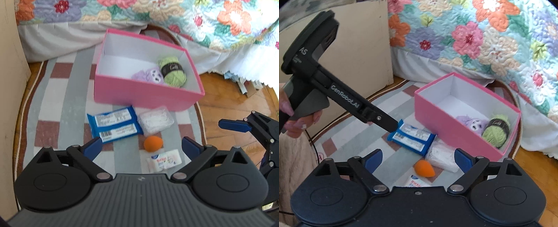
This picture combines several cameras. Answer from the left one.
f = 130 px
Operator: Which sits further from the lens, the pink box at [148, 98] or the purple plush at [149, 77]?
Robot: The purple plush
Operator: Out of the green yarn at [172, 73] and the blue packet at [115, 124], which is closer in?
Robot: The blue packet
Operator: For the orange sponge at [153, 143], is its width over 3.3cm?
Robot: Yes
